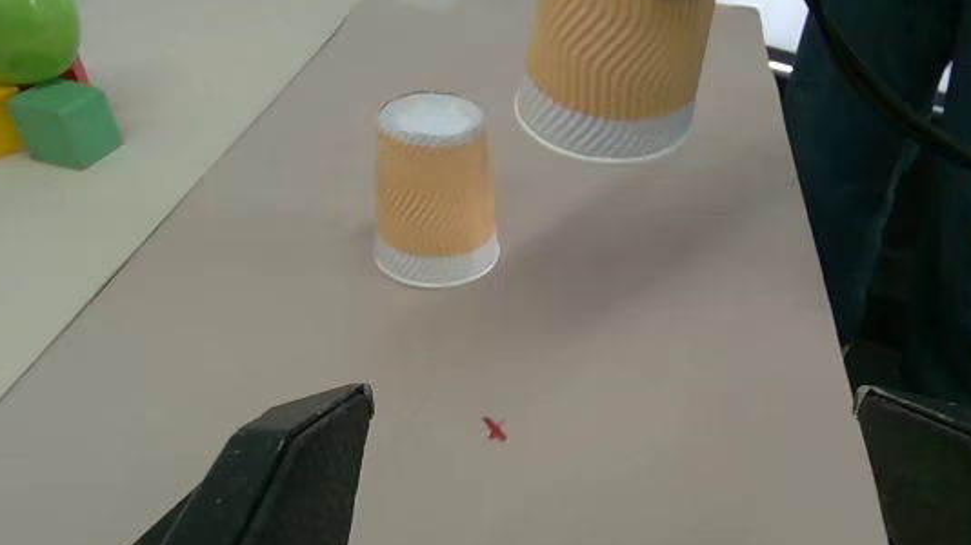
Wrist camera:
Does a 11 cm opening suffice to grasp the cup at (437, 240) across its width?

yes

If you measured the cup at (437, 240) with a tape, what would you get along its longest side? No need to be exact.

close to 10 cm

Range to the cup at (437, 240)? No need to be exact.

It's about 38 cm away.

